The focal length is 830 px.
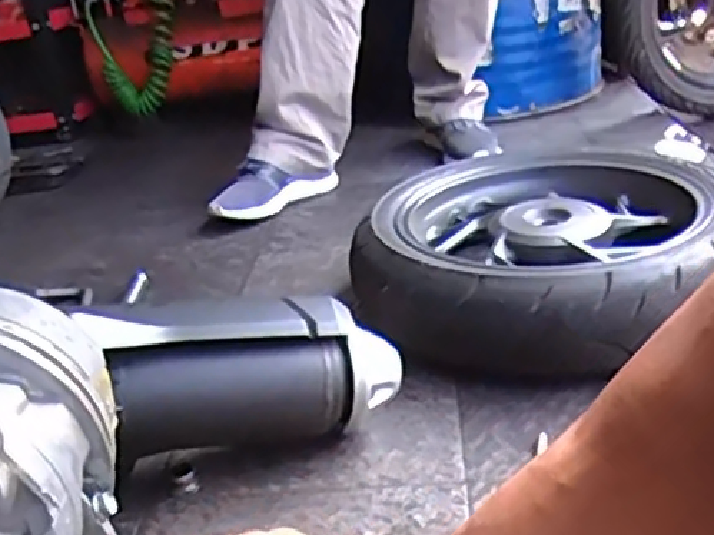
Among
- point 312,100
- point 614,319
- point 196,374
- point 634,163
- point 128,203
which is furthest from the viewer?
point 128,203

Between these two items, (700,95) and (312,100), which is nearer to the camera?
(312,100)

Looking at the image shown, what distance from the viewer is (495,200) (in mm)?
1160

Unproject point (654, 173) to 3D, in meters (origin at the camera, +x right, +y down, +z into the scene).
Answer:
(0.387, -0.122, 1.086)

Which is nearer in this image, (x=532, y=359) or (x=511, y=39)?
(x=532, y=359)

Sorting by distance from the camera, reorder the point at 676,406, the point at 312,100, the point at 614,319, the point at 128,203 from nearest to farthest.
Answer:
the point at 676,406
the point at 614,319
the point at 312,100
the point at 128,203

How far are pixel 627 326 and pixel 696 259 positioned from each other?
100 millimetres

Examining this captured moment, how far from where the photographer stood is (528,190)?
3.774ft

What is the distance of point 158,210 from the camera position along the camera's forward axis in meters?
1.538

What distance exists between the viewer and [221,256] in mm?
1301

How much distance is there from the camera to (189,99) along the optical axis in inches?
77.54

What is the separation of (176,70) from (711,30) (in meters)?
1.171

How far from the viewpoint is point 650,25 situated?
1606 mm

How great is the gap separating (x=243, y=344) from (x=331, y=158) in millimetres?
764

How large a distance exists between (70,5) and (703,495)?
2.011 meters

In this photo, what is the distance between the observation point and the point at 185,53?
75.85 inches

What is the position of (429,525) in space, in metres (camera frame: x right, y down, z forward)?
(0.062, 0.219, 0.707)

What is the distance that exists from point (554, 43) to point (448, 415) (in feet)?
3.778

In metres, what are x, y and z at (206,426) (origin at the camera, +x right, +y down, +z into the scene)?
(-0.140, 0.149, 0.779)

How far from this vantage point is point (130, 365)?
0.718 meters

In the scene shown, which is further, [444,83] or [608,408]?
[444,83]

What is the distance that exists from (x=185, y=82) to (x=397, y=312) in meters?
1.242

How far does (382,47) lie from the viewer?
1765mm
